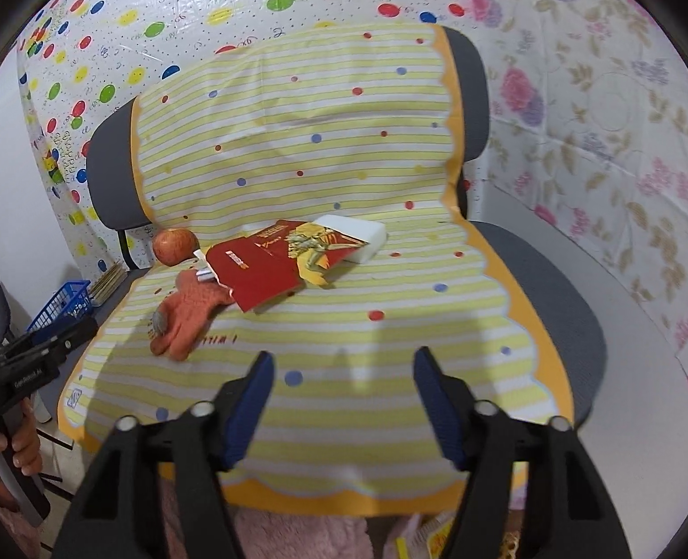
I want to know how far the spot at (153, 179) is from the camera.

15.2 in

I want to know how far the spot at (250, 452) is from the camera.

6.5 in

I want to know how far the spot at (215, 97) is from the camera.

12.7 in

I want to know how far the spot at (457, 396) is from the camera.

3.1 in

